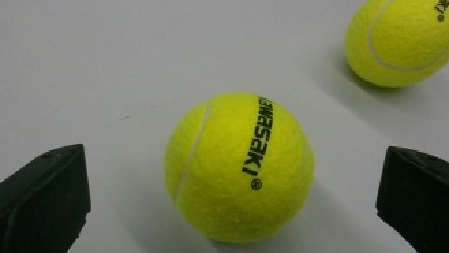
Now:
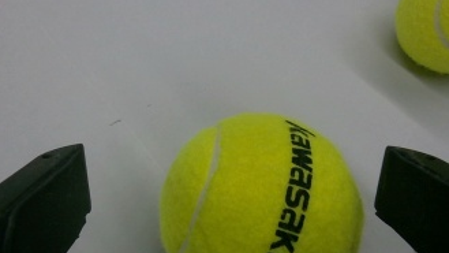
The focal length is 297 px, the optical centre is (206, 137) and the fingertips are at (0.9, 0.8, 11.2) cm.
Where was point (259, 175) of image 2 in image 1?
[236, 119]
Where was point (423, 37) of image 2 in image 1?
[363, 57]
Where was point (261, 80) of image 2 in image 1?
[242, 89]
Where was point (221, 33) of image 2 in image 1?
[210, 53]
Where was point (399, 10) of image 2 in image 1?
[346, 39]
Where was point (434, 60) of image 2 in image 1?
[373, 75]
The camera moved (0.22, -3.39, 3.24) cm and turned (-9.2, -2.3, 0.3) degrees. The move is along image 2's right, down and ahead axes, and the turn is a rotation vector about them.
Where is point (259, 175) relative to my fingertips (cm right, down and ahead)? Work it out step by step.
Same point in image 1: (236, 119)
Lens distortion: small
With the camera's turn undone = (236, 119) rotated by (9.2, 2.3, -0.3) degrees = (249, 70)
Disparity in y = 70 − 175 = -105 px
Pixels from centre = 70 − 137 = -67 px
Depth = (focal length × move down − pixels from centre × move ahead) ÷ disparity = (297 × (-3.39) − (-67) × 3.24) ÷ (-105) = (-1006.83 − (-217.08)) ÷ (-105) = -789.75 ÷ (-105) = 7.5 cm
Right of the camera = (x − centre x) × depth ÷ focal length = (259 − 206) × 7.5 ÷ 297 = 1.3 cm
Down from the camera = (y − centre y) × depth ÷ focal length = (175 − 137) × 7.5 ÷ 297 = 1.0 cm
From the fingertips = (right, down, depth) − fingertips = (1.3, 1.0, 7.5) − (0.9, 0.8, 11.2) = (0.4, 0.2, -3.7) cm
If I closed now, would that point be between the fingertips? maybe
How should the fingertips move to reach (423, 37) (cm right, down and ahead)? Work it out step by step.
Same point in image 1: (363, 57)
Lens distortion: small
With the camera's turn undone = (363, 57) rotated by (9.2, 2.3, -0.3) degrees = (388, -1)
Disparity in y = -1 − 37 = -38 px
Pixels from centre = -1 − 137 = -138 px
Depth = (focal length × move down − pixels from centre × move ahead) ÷ disparity = (297 × (-3.39) − (-138) × 3.24) ÷ (-38) = (-1006.83 − (-447.12)) ÷ (-38) = -559.71 ÷ (-38) = 14.7 cm
Right of the camera ≈ 10.9 cm
Down from the camera ≈ -5.0 cm
From the fingertips = (right, down, depth) − fingertips = (10.9, -5.0, 14.7) − (0.9, 0.8, 11.2) = (10.0, -5.8, 3.5) cm
If I closed now, would that point be between the fingertips? no
